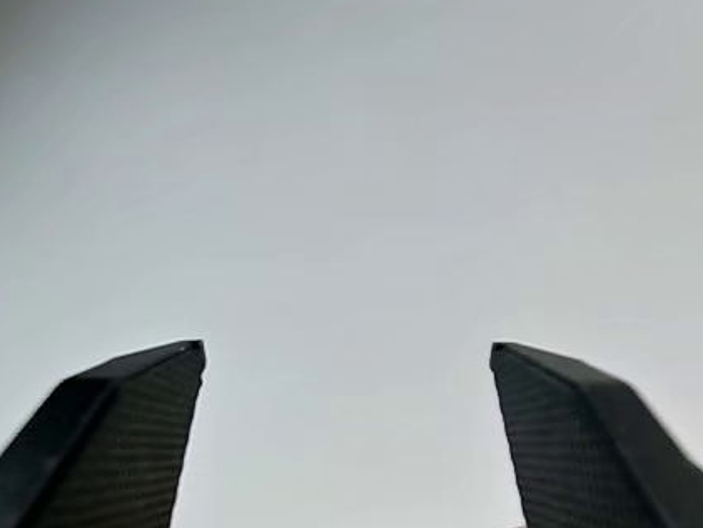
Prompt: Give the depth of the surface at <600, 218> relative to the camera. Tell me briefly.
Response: 51.7 centimeters.

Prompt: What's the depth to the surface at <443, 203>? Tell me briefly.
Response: I'd say 58.5 centimeters.

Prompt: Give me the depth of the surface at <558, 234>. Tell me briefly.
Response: Looks like 53.2 centimeters.

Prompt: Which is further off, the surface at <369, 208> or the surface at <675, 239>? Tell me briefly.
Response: The surface at <369, 208> is farther.

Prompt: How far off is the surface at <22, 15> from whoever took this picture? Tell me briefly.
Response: Approximately 95.6 centimeters.

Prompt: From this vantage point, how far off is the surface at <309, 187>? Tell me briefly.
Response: Somewhere near 66.2 centimeters.

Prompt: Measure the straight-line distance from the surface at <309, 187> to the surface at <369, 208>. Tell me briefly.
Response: Around 9.2 centimeters, point to point.

